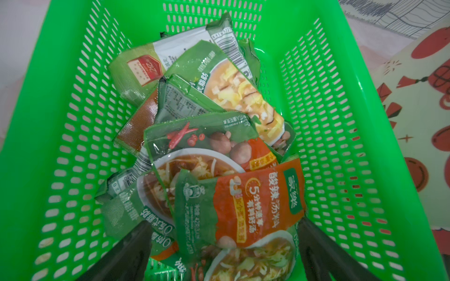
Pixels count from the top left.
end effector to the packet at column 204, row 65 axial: 9.9 centimeters
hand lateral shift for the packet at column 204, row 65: left by 1.9 centimeters
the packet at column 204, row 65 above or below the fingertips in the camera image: above
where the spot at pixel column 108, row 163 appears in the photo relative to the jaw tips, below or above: above
